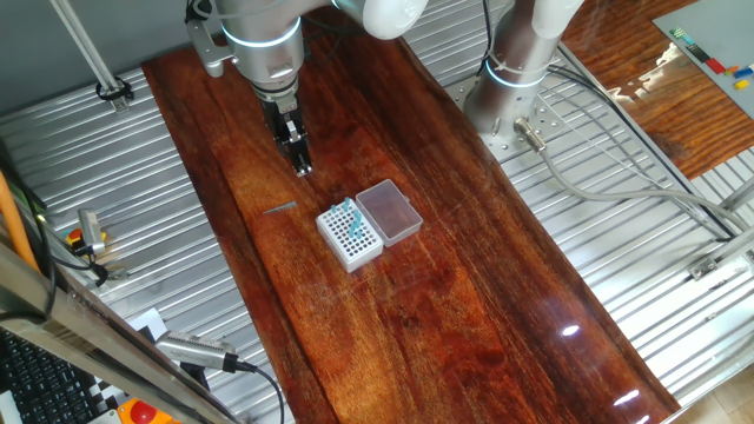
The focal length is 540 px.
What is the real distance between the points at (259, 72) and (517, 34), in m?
0.50
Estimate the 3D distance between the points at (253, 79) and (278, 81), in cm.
3.3
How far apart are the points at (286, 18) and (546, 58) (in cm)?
56.1
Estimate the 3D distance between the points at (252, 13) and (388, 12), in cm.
15.8
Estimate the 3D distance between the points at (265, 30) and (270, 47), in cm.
3.5
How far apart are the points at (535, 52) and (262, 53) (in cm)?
54.2
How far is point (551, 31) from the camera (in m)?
0.96
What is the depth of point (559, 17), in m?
0.92
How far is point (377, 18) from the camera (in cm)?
62.1
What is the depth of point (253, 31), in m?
0.66
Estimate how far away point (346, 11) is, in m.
0.65
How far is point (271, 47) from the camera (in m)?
0.69
